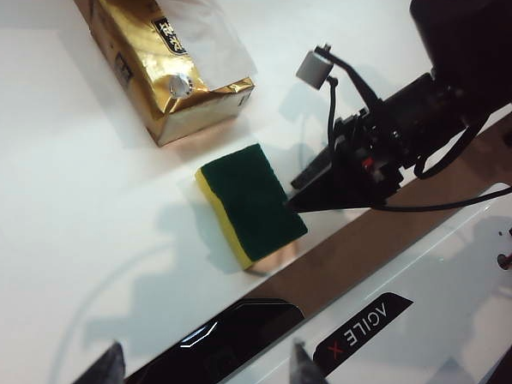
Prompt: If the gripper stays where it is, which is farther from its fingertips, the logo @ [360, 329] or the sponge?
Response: The logo.

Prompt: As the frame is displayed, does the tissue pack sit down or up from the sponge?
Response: Up.

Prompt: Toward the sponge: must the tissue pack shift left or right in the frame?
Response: Right.

